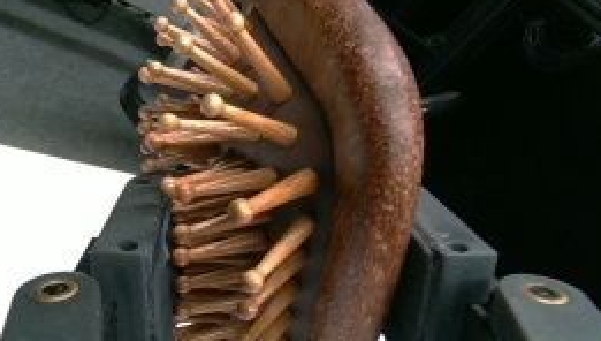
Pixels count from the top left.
**Question:** distance from camera to the spot at (360, 187)?
**Answer:** 76 mm

**Question:** Which has the larger depth value, the spot at (484, 185) or the spot at (215, 296)?
**Answer:** the spot at (484, 185)

**Question:** Estimate depth: the spot at (100, 332).
**Answer:** 63 mm

**Question:** How far into the scene is the spot at (523, 236), counting from the camera?
**Answer:** 1224 mm

